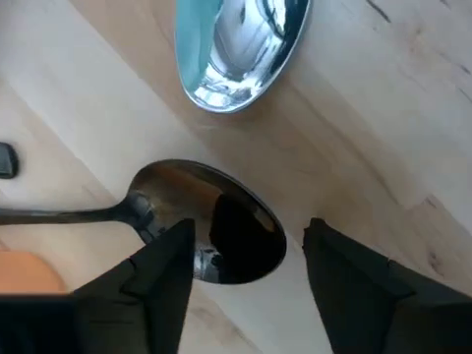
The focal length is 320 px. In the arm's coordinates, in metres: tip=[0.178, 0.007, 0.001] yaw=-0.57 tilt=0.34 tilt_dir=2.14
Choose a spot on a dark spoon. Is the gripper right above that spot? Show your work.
Dark spoon: at (215, 231)
Spot straight below the gripper: (250, 233)
Error right in the image ~ -0.010 m
Error up in the image ~ 0.002 m
Image right, in the arm's axes = (cos(yaw), sin(yaw)) = (cos(-0.57), sin(-0.57)) = (0.842, -0.540)
Image up, in the arm's axes = (-sin(yaw), cos(yaw)) = (0.540, 0.842)
Move = error right * image right + error up * image up = -0.010 * (0.842, -0.540) + 0.002 * (0.540, 0.842) = (-0.007, 0.007) m
Goal = tip + move = (0.178, 0.007) + (-0.007, 0.007) = (0.171, 0.014) m
Length of the move = sqrt((-0.007)**2 + 0.007**2) = 0.010 m
Lined up (within 0.02 m)? 0.010 < 0.02, so yes
